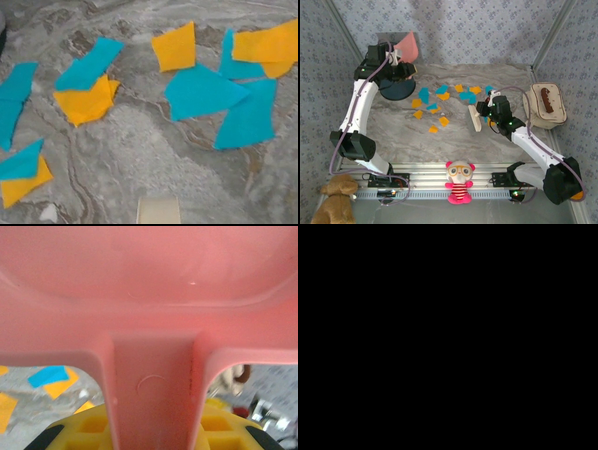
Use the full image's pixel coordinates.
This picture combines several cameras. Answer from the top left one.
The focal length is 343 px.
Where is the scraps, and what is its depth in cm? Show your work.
Pixel: (176, 47)
Edge pixels: (156, 56), (195, 43)
Size in the image = √((195 − 156)² + (56 − 43)²) = 41 px
Physical size ≈ 4.5 cm
Distance = focal length × physical size ÷ size in the image = 343 × 4.5 ÷ 41 = 37.6 cm
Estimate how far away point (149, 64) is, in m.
0.379
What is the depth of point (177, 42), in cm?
37.8
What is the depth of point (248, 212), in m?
0.260
